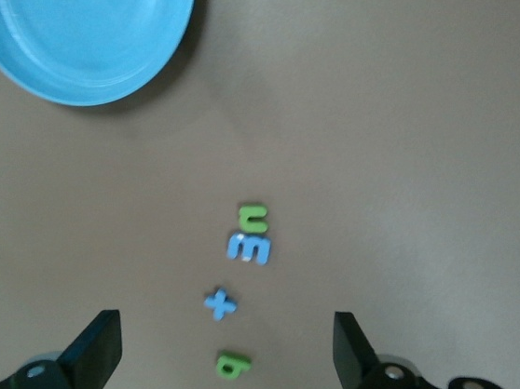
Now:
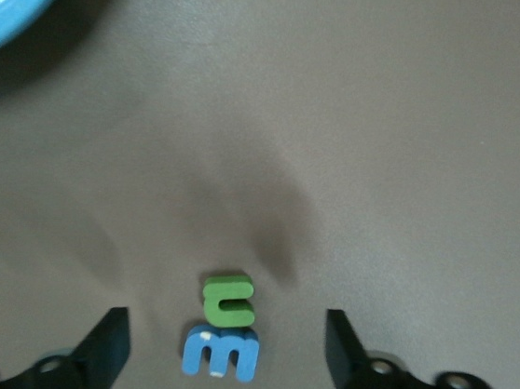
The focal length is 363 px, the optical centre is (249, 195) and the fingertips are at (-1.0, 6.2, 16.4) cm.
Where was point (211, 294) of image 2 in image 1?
[243, 213]
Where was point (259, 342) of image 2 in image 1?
[270, 241]
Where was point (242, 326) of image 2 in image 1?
[260, 232]
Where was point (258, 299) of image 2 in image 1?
[270, 217]
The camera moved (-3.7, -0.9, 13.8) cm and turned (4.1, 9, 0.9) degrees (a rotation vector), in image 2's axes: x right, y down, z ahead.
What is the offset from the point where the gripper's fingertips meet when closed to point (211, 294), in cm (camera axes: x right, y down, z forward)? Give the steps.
Same point in image 1: (243, 213)
Lens distortion: small
With the camera's turn undone = (243, 213) rotated by (-4.1, -9, -0.9) degrees = (186, 240)
Parallax in y = 240 - 294 = -54 px
Pixels from centre = 240 - 195 = 45 px
Depth = (focal length * move down - pixels from centre * move ahead) / parallax = (363 * (-0.9) - 45 * 13.8) / (-54) = (-326.7 - 621) / (-54) = -947.7 / (-54) = 17.6 cm
Right of the camera = (x - centre x) * depth / focal length = (211 - 249) * 17.6 / 363 = -1.8 cm
Down from the camera = (y - centre y) * depth / focal length = (294 - 195) * 17.6 / 363 = 4.8 cm
From the fingertips = (right, down, depth) - fingertips = (-1.8, 4.8, 17.6) - (-1.0, 6.2, 16.4) = (-0.8, -1.4, 1.2) cm
If I closed now, would that point be between the fingertips? maybe
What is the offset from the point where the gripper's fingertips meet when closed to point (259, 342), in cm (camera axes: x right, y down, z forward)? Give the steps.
Same point in image 1: (270, 241)
Lens distortion: small
With the camera's turn undone = (270, 241) rotated by (-4.1, -9, -0.9) degrees = (214, 268)
Parallax in y = 268 - 342 = -74 px
Pixels from centre = 268 - 195 = 73 px
Depth = (focal length * move down - pixels from centre * move ahead) / parallax = (363 * (-0.9) - 73 * 13.8) / (-74) = (-326.7 - 1007.4) / (-74) = -1334.1 / (-74) = 18.0 cm
Right of the camera = (x - centre x) * depth / focal length = (259 - 249) * 18.0 / 363 = 0.5 cm
Down from the camera = (y - centre y) * depth / focal length = (342 - 195) * 18.0 / 363 = 7.3 cm
From the fingertips = (right, down, depth) - fingertips = (0.5, 7.3, 18.0) - (-1.0, 6.2, 16.4) = (1.5, 1.1, 1.6) cm
If I closed now, would that point be between the fingertips? no
